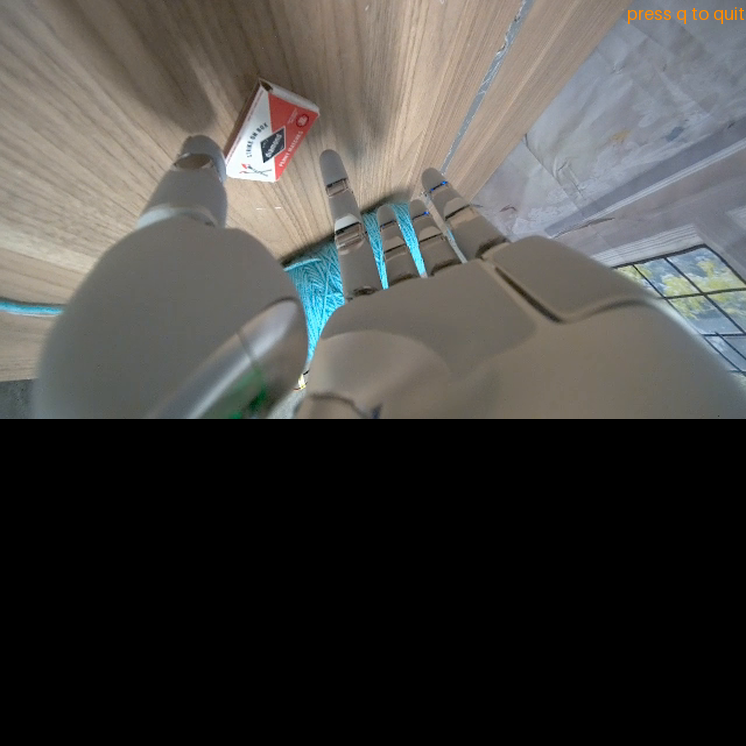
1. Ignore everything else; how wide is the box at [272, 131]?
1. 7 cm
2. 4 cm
2
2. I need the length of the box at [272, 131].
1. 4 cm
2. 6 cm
2
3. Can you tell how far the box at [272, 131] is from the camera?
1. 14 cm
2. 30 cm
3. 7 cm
1
